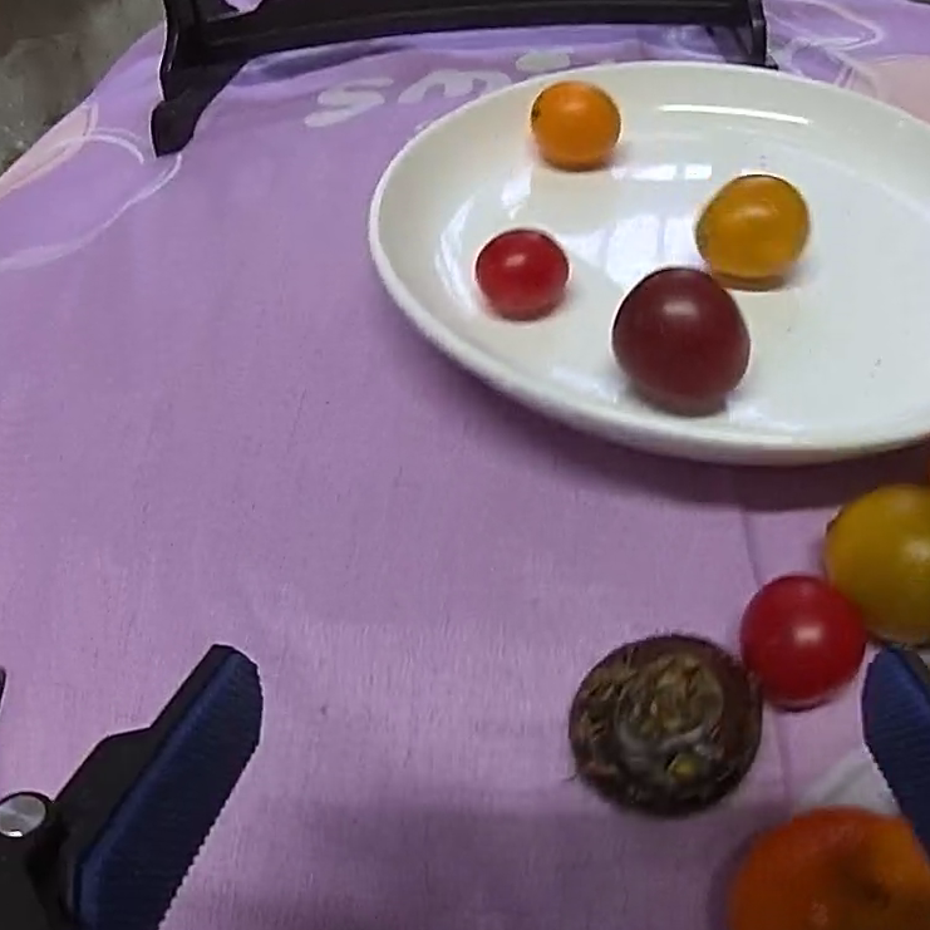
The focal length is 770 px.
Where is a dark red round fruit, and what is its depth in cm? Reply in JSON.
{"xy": [679, 329], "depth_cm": 20.4}
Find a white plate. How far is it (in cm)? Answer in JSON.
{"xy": [923, 300], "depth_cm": 26.2}
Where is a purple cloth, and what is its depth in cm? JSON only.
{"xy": [148, 419], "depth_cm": 23.7}
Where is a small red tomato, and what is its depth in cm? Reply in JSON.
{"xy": [797, 635], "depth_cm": 16.0}
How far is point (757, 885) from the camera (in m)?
0.12
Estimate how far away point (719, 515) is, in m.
0.21
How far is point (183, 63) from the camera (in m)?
0.39
